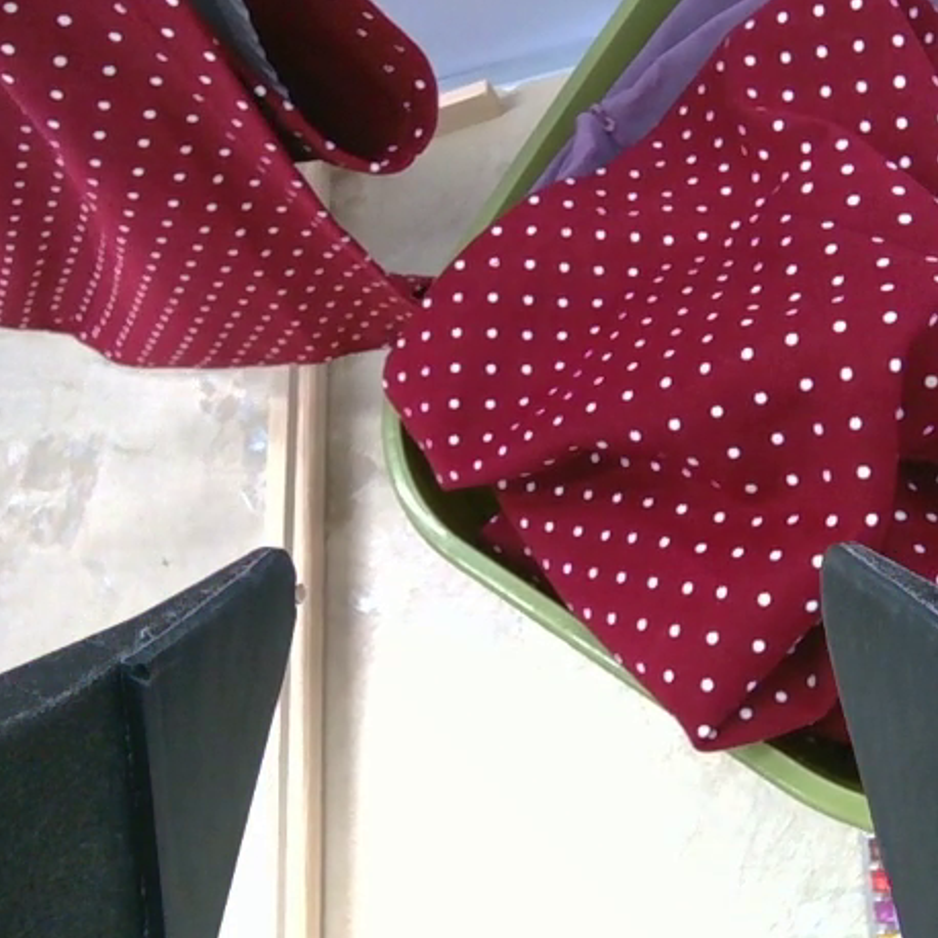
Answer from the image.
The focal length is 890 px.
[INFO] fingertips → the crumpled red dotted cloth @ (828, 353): 4 in
